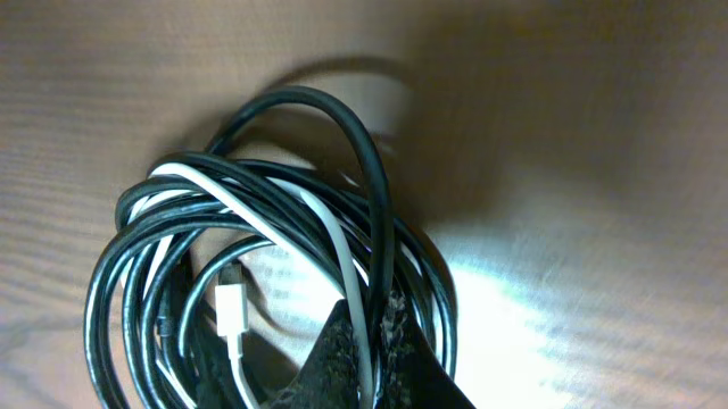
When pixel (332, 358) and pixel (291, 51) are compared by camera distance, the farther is pixel (291, 51).
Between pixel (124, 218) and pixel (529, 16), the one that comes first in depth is pixel (529, 16).
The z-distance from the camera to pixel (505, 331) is 11.6 cm.
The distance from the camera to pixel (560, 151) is 9.9 cm.
